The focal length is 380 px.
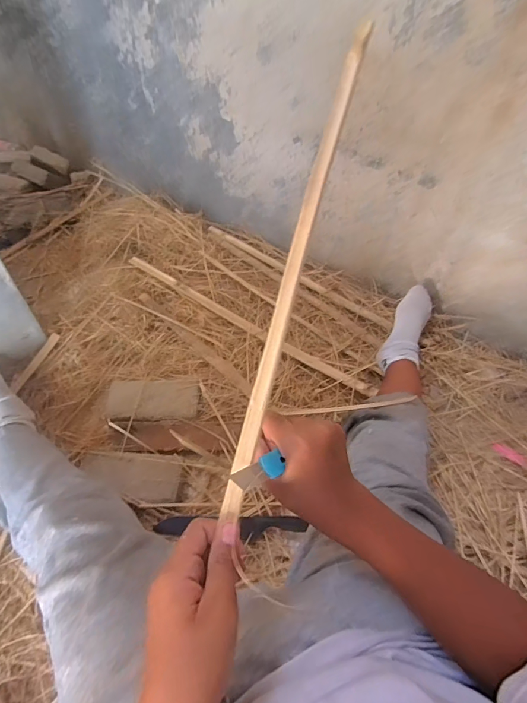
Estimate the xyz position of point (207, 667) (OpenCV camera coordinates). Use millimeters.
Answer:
(-36, 203, 246)

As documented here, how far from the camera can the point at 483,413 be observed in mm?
925

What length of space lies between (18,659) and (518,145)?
1275 millimetres

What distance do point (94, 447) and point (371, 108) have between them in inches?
37.73

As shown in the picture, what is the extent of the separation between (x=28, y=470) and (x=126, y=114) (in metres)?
1.152

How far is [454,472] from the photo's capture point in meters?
0.816

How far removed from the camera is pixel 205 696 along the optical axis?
0.241 m

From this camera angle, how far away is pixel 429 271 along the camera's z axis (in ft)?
3.326

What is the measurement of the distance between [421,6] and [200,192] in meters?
0.777

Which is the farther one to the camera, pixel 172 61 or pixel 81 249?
pixel 81 249

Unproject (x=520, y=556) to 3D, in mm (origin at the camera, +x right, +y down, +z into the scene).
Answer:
(476, 379, 711)

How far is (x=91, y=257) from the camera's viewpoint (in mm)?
1262

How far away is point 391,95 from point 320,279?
49.2 centimetres

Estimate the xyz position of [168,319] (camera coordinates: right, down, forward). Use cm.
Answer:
(-25.6, -8.7, 102.9)

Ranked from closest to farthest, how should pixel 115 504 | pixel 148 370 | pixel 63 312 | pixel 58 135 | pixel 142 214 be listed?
pixel 115 504
pixel 148 370
pixel 63 312
pixel 142 214
pixel 58 135

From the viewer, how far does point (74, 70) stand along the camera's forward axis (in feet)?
4.116

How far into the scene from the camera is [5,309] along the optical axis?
0.856 metres

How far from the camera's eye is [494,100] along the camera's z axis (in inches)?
28.11

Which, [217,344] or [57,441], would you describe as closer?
[57,441]

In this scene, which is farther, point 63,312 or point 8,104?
point 8,104

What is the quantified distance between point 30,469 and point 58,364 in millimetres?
347

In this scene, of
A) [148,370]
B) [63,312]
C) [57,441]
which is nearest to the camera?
[57,441]

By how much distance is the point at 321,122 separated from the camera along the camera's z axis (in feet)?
2.992
